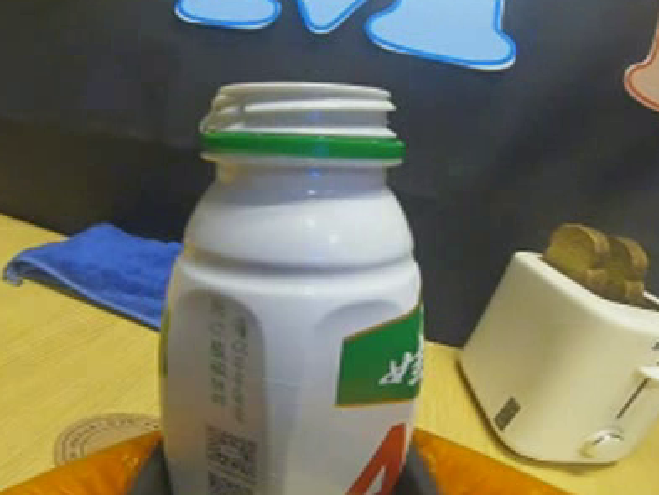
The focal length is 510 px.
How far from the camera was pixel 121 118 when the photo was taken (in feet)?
1.694

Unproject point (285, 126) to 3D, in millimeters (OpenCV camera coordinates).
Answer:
(-8, -25, 92)

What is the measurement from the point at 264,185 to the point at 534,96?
45.0 cm

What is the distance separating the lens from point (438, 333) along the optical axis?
1.812 ft

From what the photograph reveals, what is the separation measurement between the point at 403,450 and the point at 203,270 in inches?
2.71

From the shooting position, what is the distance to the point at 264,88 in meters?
0.091

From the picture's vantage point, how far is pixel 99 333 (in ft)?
1.214

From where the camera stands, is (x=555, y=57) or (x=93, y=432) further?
(x=555, y=57)

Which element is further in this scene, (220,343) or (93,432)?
(93,432)

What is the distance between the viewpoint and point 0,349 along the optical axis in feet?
0.963

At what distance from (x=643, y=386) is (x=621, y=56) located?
37.2cm

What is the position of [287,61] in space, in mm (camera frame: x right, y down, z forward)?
(-38, -212, 475)

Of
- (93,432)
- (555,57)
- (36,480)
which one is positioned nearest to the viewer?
(36,480)

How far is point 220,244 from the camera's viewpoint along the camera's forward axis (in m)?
0.094

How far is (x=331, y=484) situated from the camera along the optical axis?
0.335ft

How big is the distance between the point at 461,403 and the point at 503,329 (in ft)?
0.264

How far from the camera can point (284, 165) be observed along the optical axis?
0.092m
